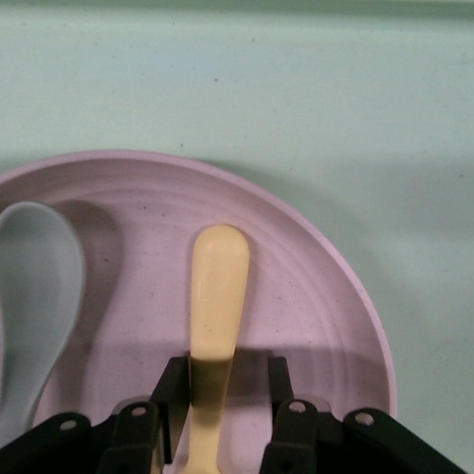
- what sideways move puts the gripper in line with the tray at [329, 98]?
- Right: 4.0 centimeters.
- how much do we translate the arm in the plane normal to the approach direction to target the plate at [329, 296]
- Right: 4.1 centimeters / up: 3.8 centimeters.
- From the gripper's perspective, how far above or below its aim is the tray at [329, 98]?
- Up: 11.5 centimeters.
